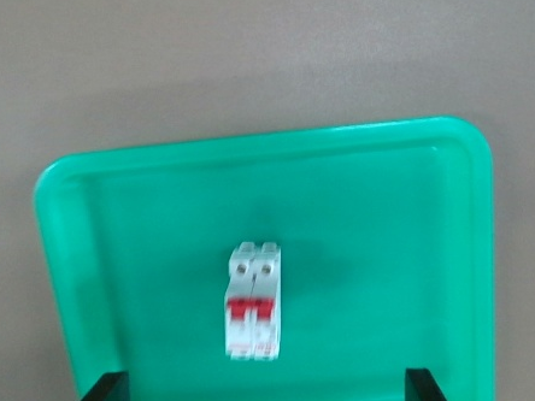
Aligning the TCP with the breaker seen at [252, 301] requires a shift to the left.
Moving straight along its axis, the tool tip reaches the level of the breaker seen at [252, 301] after 15 cm.
